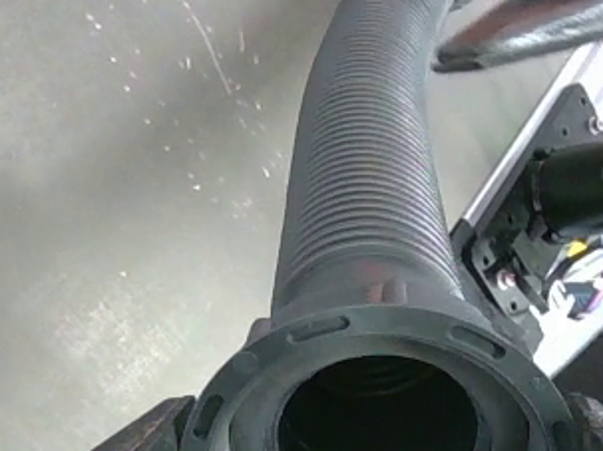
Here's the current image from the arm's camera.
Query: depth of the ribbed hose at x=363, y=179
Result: 195 mm
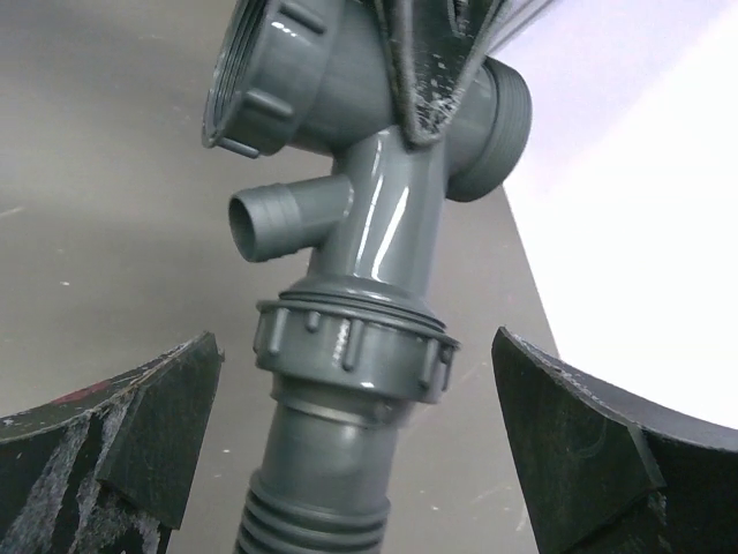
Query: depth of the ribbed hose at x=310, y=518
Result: 123 mm
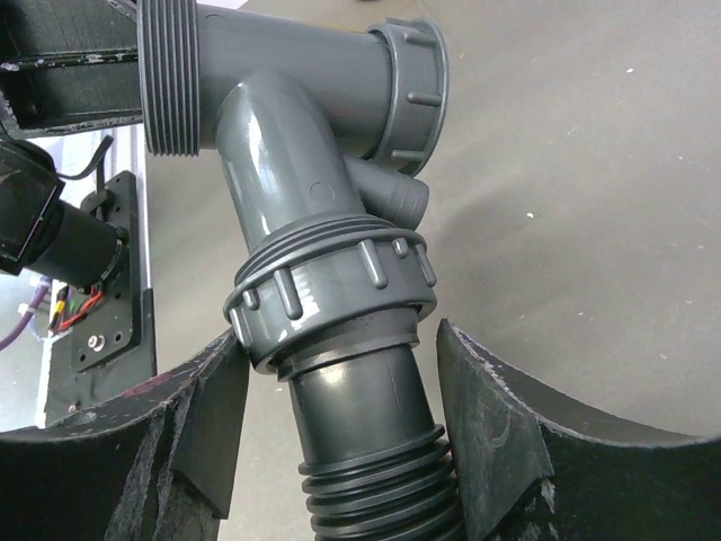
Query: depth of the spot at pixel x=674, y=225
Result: 216 mm
